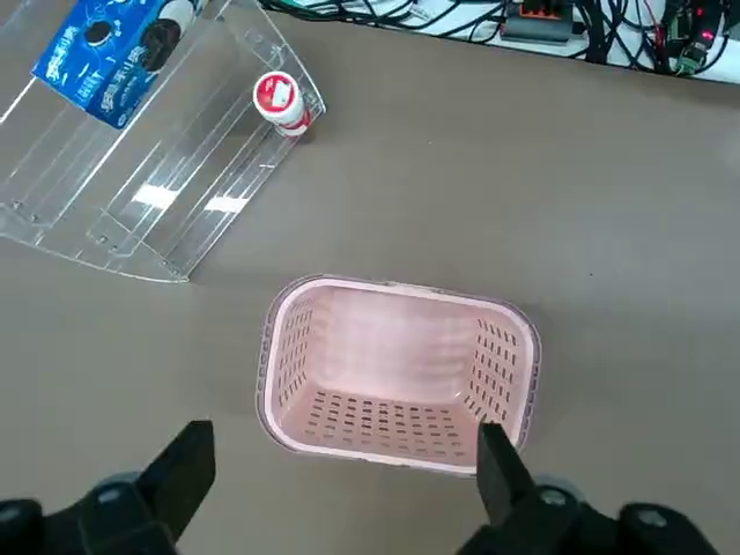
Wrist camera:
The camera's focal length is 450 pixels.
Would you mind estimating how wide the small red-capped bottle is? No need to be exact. 5 cm
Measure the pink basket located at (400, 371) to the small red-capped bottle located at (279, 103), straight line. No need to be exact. 39 cm
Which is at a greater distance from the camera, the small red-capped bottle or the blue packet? The small red-capped bottle
